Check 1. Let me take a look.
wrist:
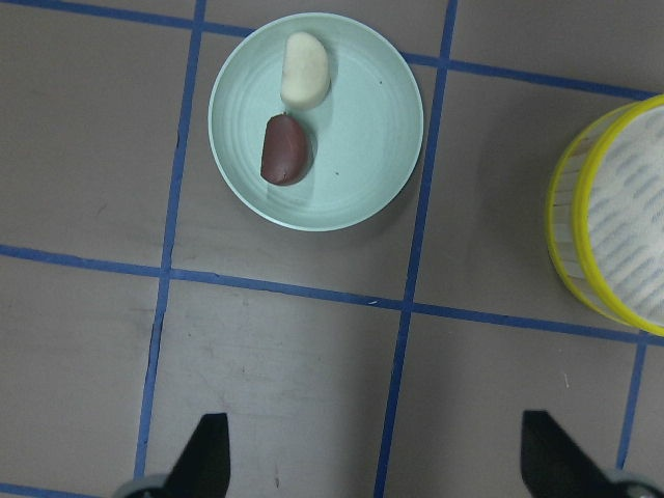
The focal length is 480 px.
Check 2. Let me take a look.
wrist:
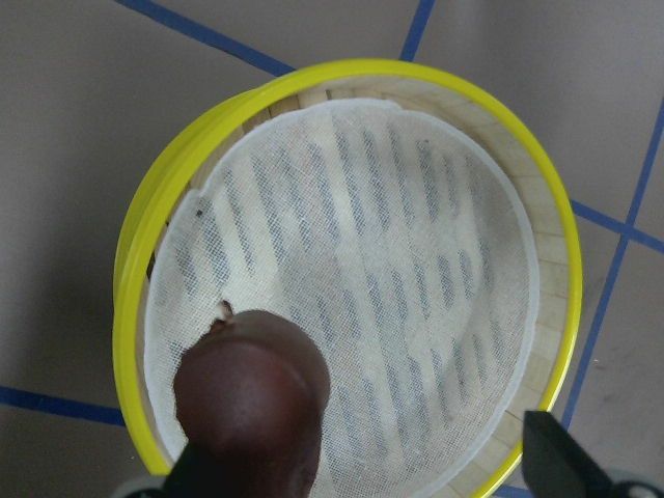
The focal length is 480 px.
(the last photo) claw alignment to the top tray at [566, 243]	105 millimeters to the right; 52 millimeters up
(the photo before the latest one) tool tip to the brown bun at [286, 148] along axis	284 millimeters
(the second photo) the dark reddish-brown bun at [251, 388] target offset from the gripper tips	32 millimeters to the left; 29 millimeters up; 42 millimeters back
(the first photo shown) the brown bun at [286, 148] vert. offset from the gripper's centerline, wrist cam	120 millimeters up
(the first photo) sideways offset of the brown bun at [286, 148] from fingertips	57 millimeters to the left
